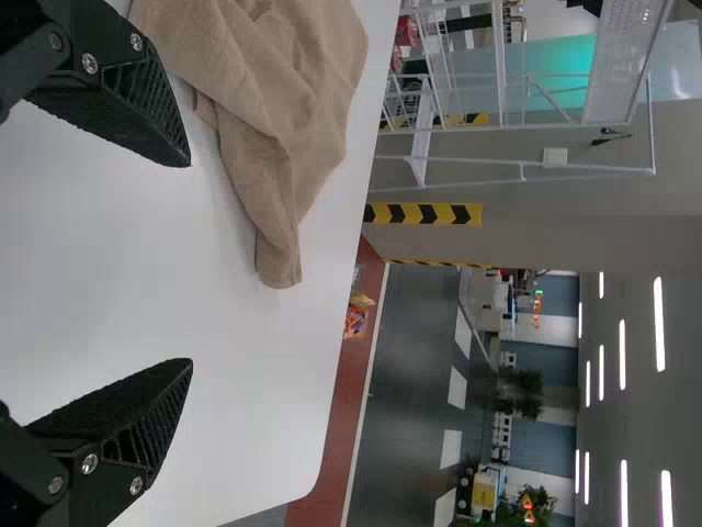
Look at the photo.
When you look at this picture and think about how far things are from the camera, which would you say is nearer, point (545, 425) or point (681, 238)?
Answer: Point (681, 238).
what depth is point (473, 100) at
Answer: 2.55 m.
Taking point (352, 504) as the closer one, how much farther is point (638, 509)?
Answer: 3.22 m.
